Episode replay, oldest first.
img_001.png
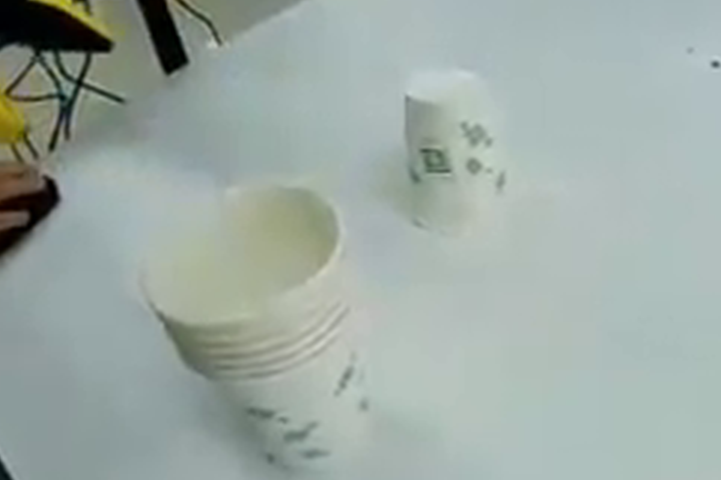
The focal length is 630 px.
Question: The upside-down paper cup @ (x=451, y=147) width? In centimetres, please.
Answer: about 5.3 centimetres

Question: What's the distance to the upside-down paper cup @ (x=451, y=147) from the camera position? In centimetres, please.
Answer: about 33.4 centimetres

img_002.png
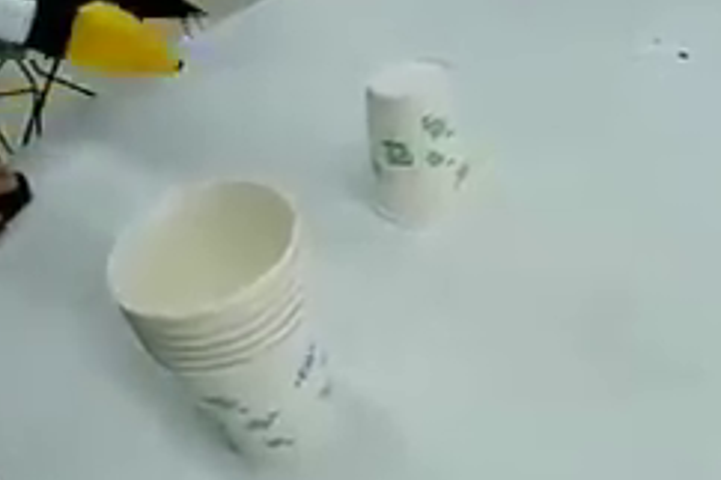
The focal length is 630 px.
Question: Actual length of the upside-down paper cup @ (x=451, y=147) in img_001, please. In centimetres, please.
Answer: about 9.4 centimetres

